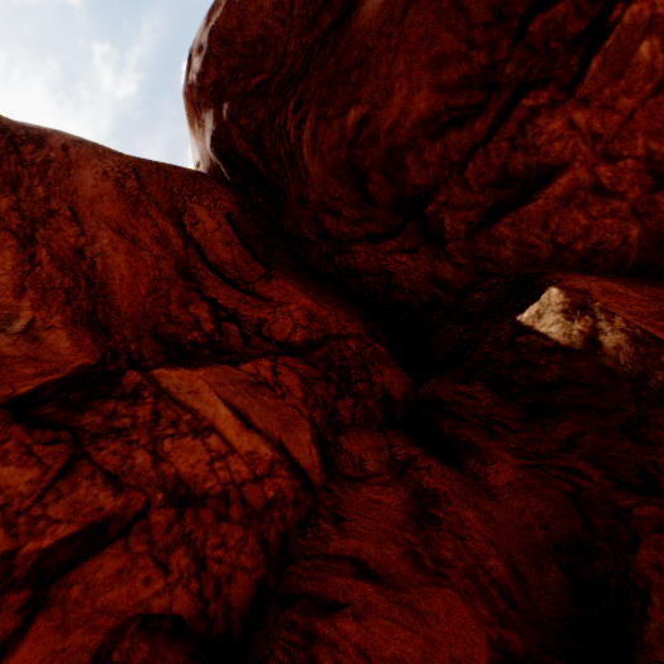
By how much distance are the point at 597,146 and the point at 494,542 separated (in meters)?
6.30

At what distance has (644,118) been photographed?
20.2ft

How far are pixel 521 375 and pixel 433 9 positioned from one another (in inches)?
266

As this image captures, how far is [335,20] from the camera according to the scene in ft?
29.4

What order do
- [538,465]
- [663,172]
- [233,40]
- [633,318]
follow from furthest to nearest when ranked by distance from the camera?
[233,40] → [663,172] → [633,318] → [538,465]

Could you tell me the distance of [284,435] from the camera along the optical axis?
6243mm

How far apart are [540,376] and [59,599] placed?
6597 millimetres

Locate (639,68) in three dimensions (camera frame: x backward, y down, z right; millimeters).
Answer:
(-5900, -3866, 4498)

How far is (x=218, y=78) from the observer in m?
11.3

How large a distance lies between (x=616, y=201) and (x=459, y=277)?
10.6ft

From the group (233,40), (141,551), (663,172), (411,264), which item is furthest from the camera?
(233,40)

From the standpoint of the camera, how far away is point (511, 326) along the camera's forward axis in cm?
730

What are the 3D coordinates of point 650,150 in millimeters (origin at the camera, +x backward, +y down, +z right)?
(-6435, -2893, 5056)

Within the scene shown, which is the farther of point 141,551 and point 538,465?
point 538,465

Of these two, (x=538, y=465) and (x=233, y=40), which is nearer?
(x=538, y=465)

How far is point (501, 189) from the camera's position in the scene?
25.2 feet

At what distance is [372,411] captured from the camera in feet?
27.0

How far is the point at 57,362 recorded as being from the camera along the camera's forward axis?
5.62m

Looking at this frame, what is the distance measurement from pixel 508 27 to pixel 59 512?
30.1 ft

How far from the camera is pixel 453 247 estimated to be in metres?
9.02

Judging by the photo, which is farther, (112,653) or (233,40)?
(233,40)

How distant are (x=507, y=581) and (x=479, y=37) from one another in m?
8.04

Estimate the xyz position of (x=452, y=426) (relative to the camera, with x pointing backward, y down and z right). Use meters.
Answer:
(-7.18, 1.66, 2.11)
